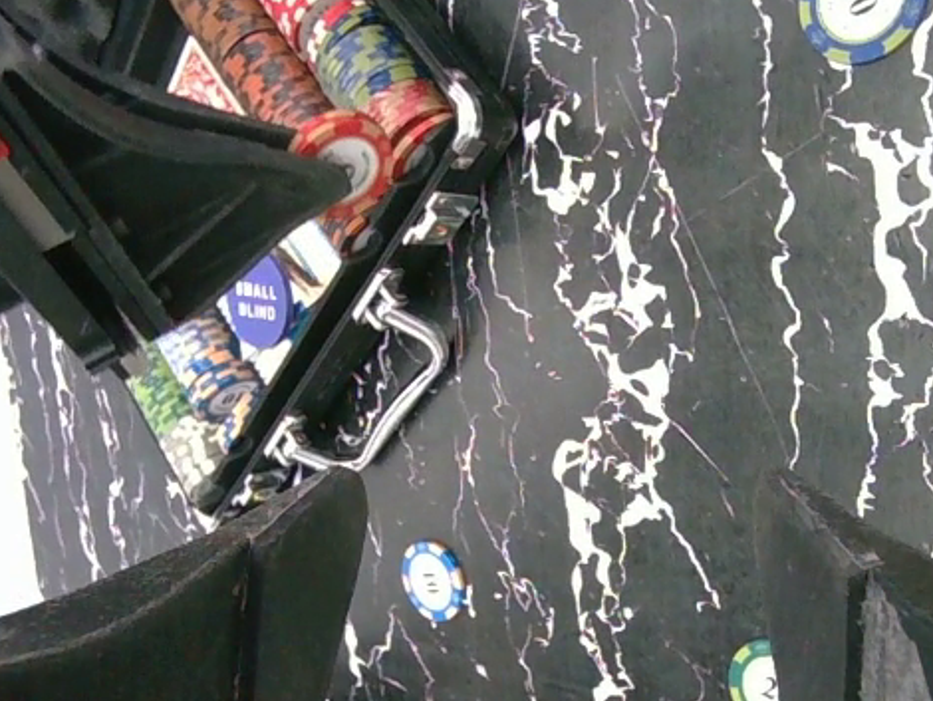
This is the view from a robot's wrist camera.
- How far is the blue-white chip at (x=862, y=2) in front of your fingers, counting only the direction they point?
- About 174 mm
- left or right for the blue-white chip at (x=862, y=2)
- Right
